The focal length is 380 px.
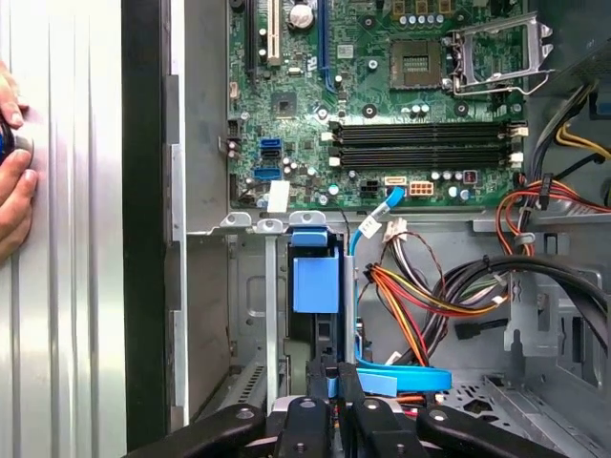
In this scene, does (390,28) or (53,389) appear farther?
(53,389)

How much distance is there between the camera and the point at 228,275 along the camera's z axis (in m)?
0.337

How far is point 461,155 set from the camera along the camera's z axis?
30.2cm

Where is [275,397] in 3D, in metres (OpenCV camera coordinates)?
(-0.015, 0.079, 0.181)

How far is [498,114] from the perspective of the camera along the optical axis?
1.001ft

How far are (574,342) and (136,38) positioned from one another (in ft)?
1.207

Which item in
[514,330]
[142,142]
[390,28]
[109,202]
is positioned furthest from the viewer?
[109,202]

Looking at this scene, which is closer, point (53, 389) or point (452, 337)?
point (452, 337)

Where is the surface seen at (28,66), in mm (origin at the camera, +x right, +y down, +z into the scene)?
(-263, -159, 353)

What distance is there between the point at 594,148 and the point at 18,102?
47.9 centimetres

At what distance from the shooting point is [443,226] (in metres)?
0.319

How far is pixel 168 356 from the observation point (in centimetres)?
17.0

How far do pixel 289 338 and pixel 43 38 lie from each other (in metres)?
0.377

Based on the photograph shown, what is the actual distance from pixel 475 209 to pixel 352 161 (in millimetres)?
111

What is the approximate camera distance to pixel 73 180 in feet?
1.157

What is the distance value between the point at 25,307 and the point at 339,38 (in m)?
0.380

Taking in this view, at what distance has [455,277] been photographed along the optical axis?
27.9 cm

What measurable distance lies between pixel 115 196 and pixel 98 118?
0.075 m

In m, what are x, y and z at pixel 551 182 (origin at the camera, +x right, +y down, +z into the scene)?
(0.177, -0.037, 0.269)

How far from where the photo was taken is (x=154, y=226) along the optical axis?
16.7 cm

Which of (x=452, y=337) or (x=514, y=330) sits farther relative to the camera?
(x=452, y=337)

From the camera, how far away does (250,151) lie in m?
0.319

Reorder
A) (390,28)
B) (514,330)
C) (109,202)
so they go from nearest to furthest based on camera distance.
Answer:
(514,330), (390,28), (109,202)
